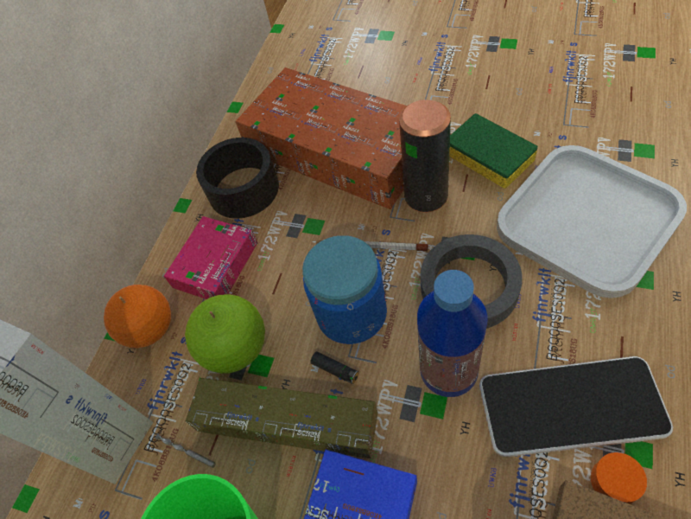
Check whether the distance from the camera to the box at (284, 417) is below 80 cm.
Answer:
Yes.
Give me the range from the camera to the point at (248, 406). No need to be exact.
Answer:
54 cm.
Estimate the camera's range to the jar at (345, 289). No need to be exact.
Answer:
52 cm.
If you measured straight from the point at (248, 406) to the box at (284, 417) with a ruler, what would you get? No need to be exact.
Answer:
4 cm.
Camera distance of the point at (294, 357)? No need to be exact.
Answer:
60 cm.
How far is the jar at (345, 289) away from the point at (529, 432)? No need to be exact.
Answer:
21 cm.
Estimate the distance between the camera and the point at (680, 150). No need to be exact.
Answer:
68 cm.
